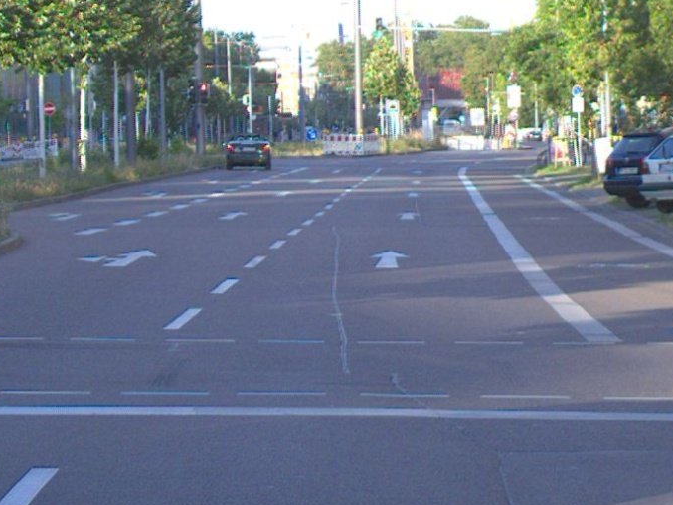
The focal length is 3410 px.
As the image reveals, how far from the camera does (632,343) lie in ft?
80.9

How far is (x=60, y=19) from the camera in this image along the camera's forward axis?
240ft

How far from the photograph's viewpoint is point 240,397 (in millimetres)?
19396

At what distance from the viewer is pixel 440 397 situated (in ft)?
64.4

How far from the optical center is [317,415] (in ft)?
59.9

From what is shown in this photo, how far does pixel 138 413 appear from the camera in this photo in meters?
18.3

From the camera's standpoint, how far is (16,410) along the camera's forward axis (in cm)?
1841

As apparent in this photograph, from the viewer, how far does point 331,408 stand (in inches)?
732

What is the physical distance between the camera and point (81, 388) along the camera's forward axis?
65.9 feet
